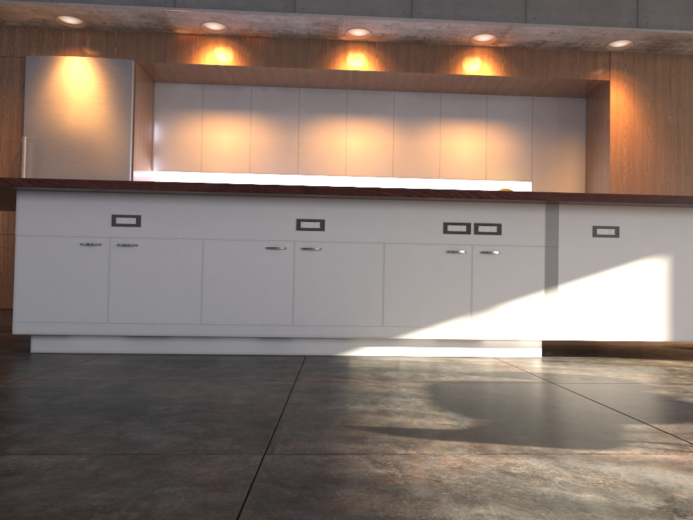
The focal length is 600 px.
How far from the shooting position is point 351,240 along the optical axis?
11.4ft

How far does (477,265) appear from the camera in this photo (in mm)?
3505

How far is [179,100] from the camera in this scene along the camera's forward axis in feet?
19.8

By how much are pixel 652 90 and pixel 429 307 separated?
12.6ft

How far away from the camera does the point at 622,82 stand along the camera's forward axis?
18.9 ft

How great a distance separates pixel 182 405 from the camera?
1959 millimetres

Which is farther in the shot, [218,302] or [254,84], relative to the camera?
[254,84]

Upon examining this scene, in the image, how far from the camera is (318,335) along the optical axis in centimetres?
344

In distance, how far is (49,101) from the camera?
5.38 meters

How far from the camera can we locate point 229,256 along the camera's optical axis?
3417 millimetres

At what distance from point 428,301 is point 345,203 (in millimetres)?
746

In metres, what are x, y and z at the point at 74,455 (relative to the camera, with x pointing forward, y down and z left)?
(1.37, 0.42, 0.68)

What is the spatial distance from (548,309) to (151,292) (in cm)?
229

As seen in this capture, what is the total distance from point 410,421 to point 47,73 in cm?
521

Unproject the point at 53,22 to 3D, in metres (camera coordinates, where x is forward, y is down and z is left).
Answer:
(5.34, -2.23, 2.84)

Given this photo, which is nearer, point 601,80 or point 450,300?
point 450,300

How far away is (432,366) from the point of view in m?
3.06

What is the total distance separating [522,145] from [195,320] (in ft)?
13.7

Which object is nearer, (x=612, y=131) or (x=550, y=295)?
(x=550, y=295)

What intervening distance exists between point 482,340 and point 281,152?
11.2 ft

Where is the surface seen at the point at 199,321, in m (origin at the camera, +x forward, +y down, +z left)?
(3.40, 0.28, 0.98)
